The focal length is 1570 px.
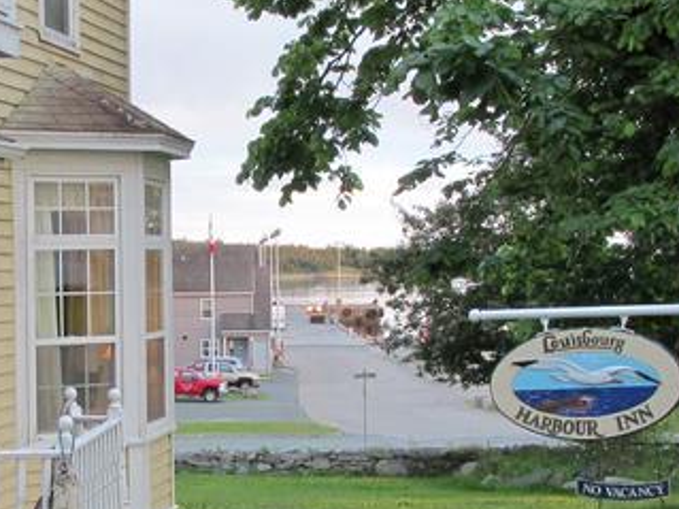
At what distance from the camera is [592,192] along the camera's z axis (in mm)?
13912

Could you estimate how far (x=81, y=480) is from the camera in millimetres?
7946

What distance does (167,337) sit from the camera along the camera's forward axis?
1184 centimetres

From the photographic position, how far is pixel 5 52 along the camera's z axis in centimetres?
1026

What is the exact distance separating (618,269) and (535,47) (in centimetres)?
423

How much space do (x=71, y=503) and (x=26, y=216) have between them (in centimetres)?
346

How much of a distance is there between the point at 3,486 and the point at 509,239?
687 centimetres

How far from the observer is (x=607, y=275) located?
16451 millimetres

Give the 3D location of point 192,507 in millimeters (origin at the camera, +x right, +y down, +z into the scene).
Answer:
(-1483, 2560, 15662)

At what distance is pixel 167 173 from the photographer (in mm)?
11754

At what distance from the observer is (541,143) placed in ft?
41.4

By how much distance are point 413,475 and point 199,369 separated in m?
31.8

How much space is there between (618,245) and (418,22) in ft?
11.4

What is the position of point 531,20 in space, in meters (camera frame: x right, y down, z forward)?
(1.52, -1.88, 12.99)

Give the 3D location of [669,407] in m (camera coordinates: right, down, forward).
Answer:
(1.10, 0.52, 5.41)

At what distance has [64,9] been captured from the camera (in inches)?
482

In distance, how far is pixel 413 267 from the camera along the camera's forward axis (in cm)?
1657
